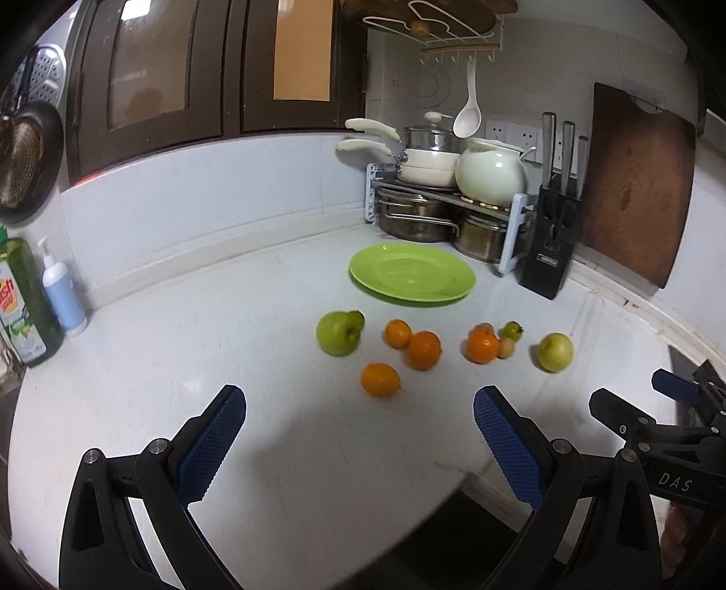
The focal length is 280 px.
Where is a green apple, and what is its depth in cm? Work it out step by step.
Location: (339, 328)
Endpoints: (340, 311), (340, 356)
Size in pixels = 356 − 311 = 45 px
Physical size ≈ 4.9 cm
Distance from the camera = focal length × physical size / size in pixels = 280 × 4.9 / 45 = 30.5 cm
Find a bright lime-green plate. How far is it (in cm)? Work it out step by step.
Location: (417, 273)
Endpoints: (350, 262), (475, 283)
Size in pixels = √((475 − 350)² + (283 − 262)²) = 127 px
Physical size ≈ 21.9 cm
Distance from the camera = focal length × physical size / size in pixels = 280 × 21.9 / 127 = 48.3 cm
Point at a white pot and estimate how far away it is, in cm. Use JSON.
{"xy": [490, 170], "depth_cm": 43.1}
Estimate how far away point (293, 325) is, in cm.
36.5
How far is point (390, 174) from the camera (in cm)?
68.5
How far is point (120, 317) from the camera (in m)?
0.36
